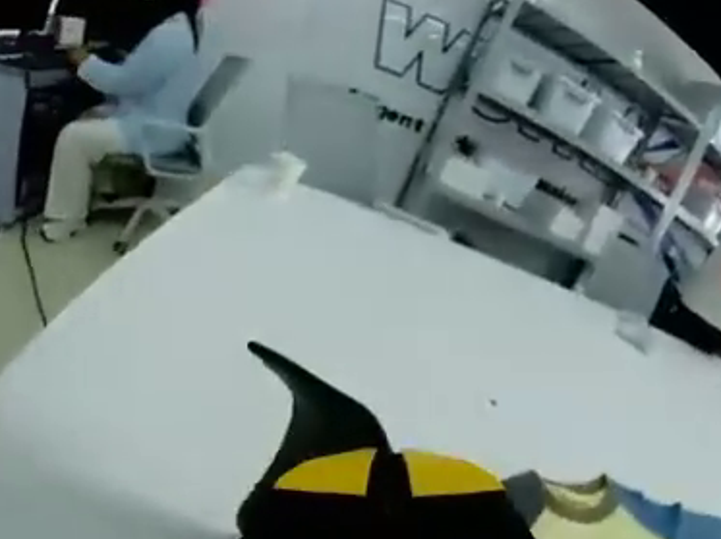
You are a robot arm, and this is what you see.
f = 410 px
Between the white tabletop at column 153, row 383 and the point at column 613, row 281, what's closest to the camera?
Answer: The white tabletop at column 153, row 383, I think.
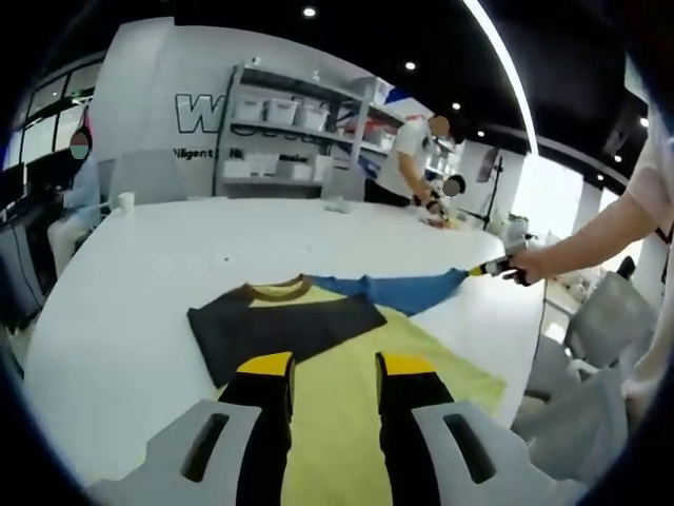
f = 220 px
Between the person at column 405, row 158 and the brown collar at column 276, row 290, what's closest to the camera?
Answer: The brown collar, I think.
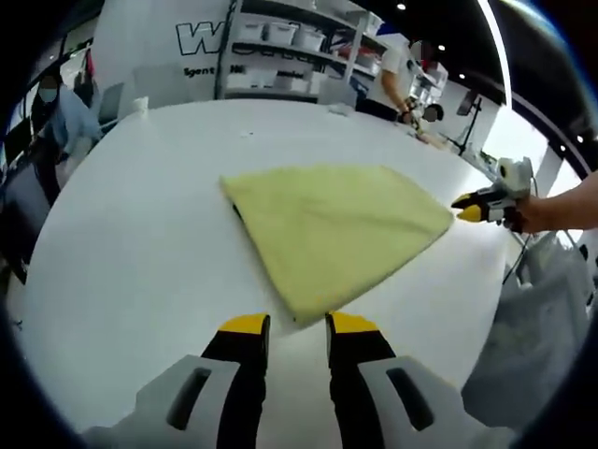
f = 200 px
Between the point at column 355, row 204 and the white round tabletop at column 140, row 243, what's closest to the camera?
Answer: The white round tabletop at column 140, row 243, I think.
